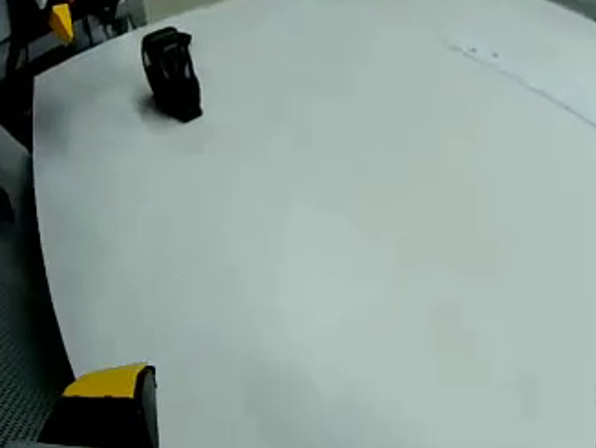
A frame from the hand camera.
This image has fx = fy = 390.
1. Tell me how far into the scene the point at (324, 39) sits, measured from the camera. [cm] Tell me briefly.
Relative to the camera, the point at (324, 39) sits at a depth of 47.4 centimetres.
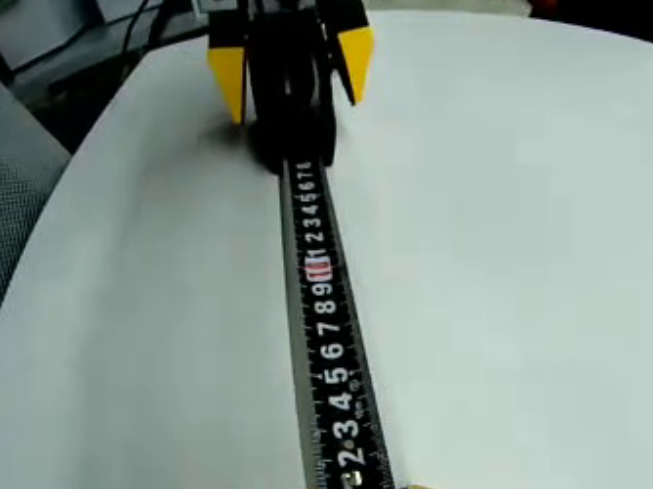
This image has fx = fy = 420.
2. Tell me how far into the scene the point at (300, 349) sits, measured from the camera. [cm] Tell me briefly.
Relative to the camera, the point at (300, 349) sits at a depth of 14.7 centimetres.
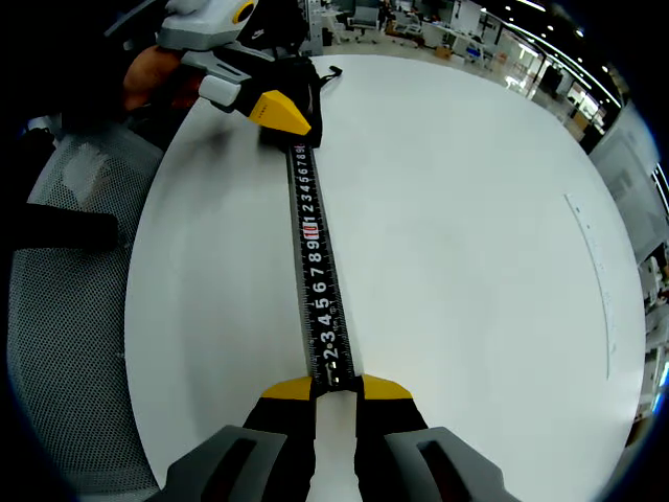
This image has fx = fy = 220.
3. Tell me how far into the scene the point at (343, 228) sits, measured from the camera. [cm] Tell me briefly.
Relative to the camera, the point at (343, 228) sits at a depth of 15.3 centimetres.
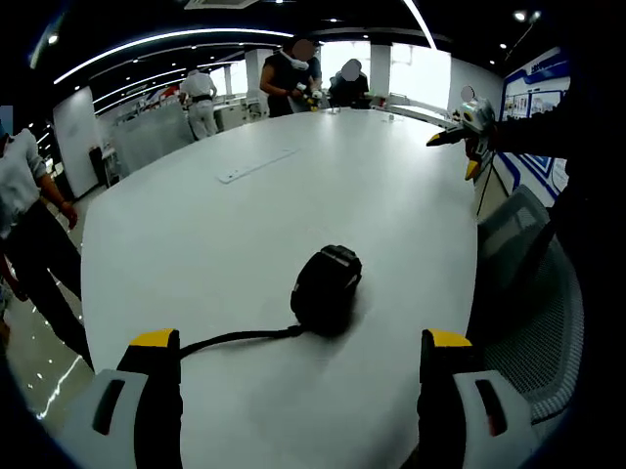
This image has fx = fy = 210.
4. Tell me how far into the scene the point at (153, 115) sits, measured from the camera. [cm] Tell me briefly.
Relative to the camera, the point at (153, 115) sits at a depth of 71.9 centimetres.
